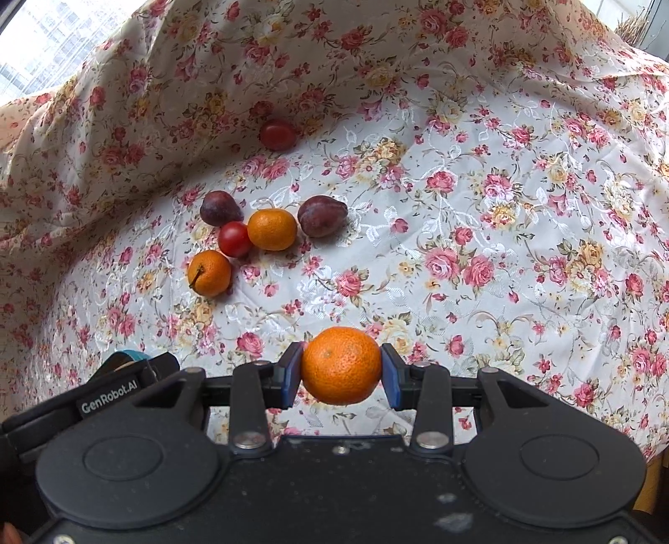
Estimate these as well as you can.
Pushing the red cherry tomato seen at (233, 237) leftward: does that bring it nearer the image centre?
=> no
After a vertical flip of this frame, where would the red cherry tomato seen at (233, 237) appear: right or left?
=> left
